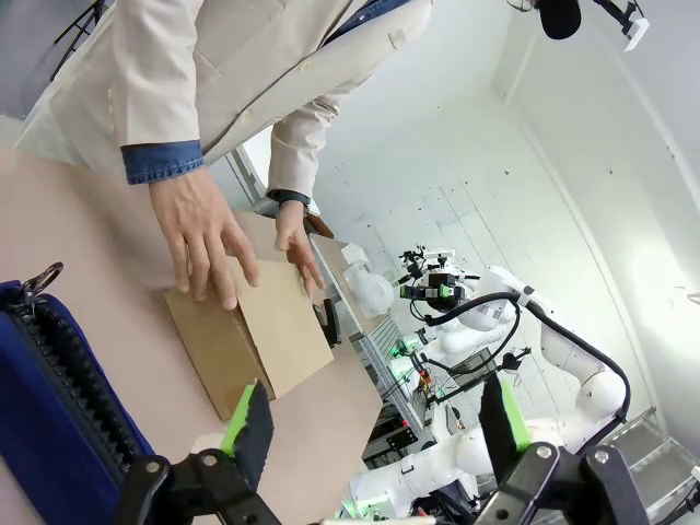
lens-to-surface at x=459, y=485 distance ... 1.88 m
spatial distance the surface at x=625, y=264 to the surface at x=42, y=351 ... 3.38 m
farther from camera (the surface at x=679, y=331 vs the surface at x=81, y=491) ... the surface at x=679, y=331
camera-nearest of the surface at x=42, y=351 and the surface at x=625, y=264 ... the surface at x=42, y=351
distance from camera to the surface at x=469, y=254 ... 3.20 m
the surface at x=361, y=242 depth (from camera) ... 3.35 m
